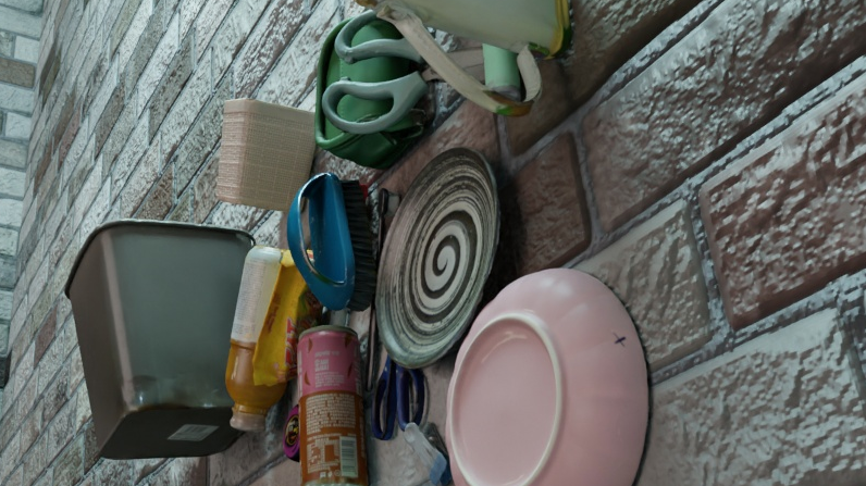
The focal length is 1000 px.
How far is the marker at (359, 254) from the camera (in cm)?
94.2
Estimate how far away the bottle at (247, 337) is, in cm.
102.6
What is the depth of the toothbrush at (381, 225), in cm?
88.1
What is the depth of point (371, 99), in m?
0.867
